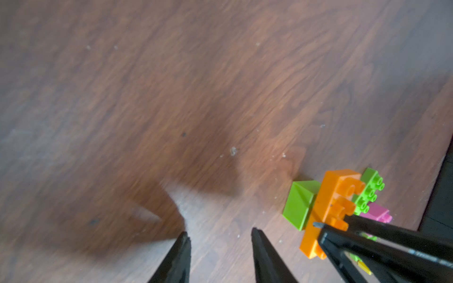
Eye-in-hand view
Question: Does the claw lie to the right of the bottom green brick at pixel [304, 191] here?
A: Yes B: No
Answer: B

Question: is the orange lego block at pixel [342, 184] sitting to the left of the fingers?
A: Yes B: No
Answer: B

